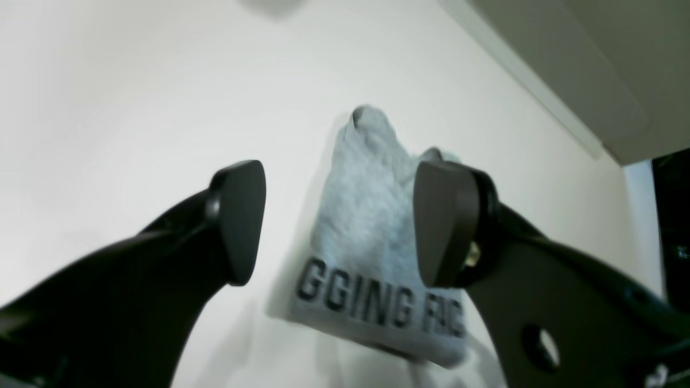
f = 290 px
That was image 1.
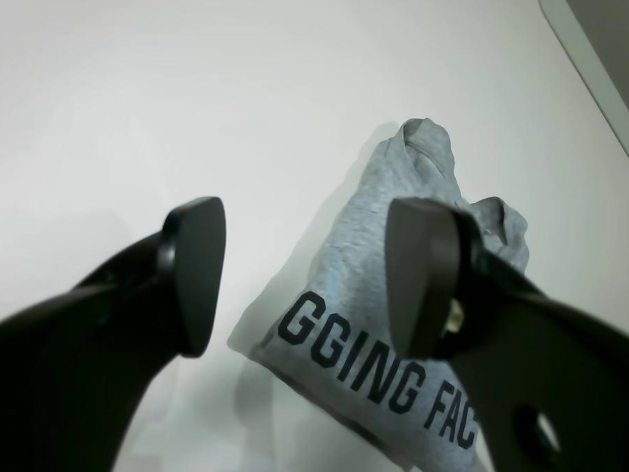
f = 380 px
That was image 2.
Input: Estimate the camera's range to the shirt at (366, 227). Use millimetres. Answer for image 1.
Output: Around 258mm.
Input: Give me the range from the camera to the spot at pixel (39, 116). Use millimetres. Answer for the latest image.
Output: The depth is 203mm.
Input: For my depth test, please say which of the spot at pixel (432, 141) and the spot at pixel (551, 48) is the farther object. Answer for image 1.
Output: The spot at pixel (551, 48) is more distant.
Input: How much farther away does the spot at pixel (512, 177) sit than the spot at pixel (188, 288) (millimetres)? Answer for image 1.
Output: Around 386mm deeper.
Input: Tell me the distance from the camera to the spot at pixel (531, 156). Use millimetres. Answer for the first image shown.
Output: The spot at pixel (531, 156) sits about 495mm away.
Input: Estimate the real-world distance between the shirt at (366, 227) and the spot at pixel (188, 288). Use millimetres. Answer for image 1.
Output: Estimated: 196mm.
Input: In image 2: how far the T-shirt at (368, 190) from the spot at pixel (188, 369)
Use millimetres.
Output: Around 164mm, point to point.
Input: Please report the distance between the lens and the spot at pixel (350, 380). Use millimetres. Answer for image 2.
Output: Depth: 227mm.
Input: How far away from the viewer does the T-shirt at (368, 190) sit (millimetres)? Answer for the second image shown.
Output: It's about 266mm away.
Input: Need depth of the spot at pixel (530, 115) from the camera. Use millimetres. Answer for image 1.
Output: It's about 522mm away.
